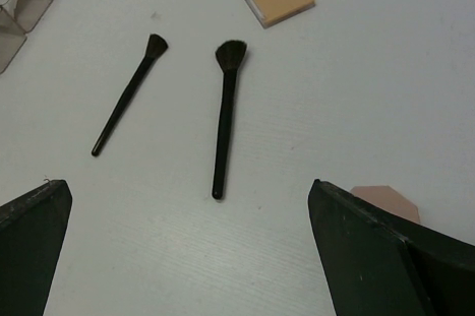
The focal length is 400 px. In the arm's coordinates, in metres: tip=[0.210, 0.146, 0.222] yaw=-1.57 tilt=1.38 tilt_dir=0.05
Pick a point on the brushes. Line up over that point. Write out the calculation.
Brushes: at (223, 114)
Where the gripper would land: (263, 284)
Error right in the image ≈ -0.026 m
Error up in the image ≈ 0.171 m
Image right, in the arm's axes = (cos(yaw), sin(yaw)) = (cos(-1.57), sin(-1.57)) = (0.001, -1.000)
Image up, in the arm's axes = (-sin(yaw), cos(yaw)) = (1.000, 0.001)
Move = error right × image right + error up × image up = -0.026 × (0.001, -1.000) + 0.171 × (1.000, 0.001) = (0.171, 0.026) m
Goal = tip + move = (0.210, 0.146) + (0.171, 0.026) = (0.381, 0.172) m
Length of the move = √(0.171² + 0.026²) = 0.173 m
Lined up before moving (within 0.02 m)? 0.173 ≥ 0.02, so no
